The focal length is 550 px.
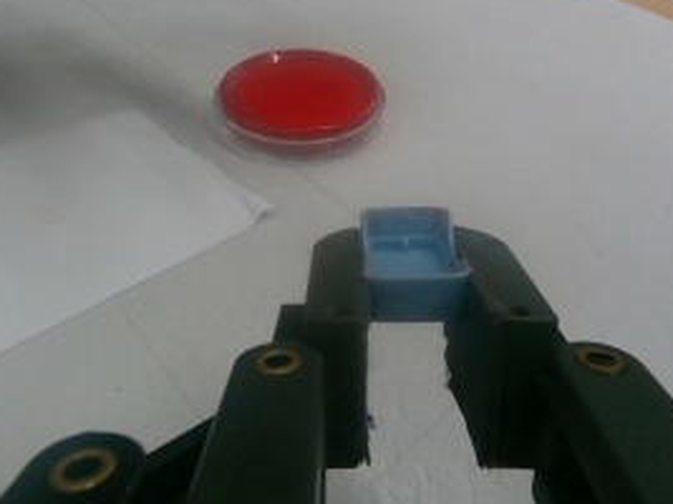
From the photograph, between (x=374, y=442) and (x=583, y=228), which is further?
(x=583, y=228)

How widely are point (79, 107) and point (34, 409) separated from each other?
0.16 m

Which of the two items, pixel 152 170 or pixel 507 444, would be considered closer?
pixel 507 444

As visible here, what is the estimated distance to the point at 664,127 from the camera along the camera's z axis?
26.9cm

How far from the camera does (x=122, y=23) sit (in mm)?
333

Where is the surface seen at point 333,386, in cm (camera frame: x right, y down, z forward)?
(0.0, 1.8, 7.5)

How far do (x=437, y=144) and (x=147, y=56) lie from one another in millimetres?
170

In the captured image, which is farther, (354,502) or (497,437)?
(354,502)

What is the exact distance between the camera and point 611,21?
13.83 inches

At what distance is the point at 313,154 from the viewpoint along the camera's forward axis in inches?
9.62

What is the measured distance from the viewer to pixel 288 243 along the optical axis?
8.19 inches

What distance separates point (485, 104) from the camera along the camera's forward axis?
0.28 meters

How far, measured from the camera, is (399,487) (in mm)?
146

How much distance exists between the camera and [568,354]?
6.9 cm

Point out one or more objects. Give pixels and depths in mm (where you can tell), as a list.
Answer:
- dish [301, 94]: 257 mm
- small blue cap [407, 258]

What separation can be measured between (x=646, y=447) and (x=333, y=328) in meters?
0.04

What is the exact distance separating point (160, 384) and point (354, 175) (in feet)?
0.39

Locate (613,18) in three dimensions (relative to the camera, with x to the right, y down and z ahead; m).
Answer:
(0.186, -0.156, 0.355)
